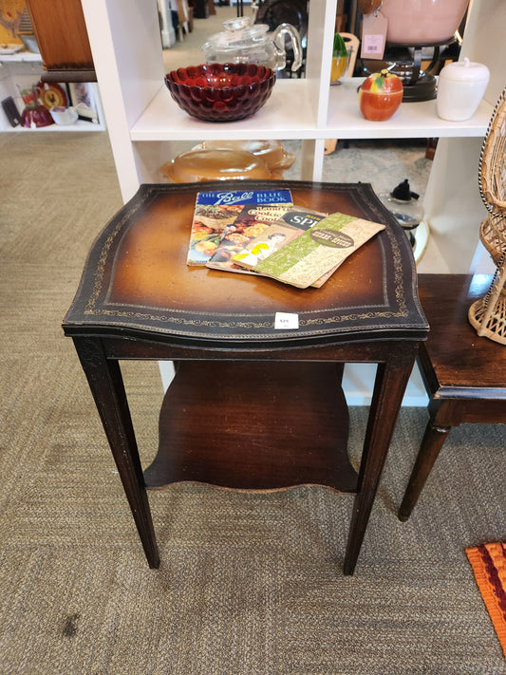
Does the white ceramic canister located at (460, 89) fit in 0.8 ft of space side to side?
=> yes
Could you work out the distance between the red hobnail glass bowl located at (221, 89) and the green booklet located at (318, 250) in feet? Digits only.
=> 1.3
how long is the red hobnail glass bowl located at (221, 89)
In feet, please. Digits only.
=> 0.6
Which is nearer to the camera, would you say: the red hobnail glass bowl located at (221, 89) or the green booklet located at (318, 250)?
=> green booklet
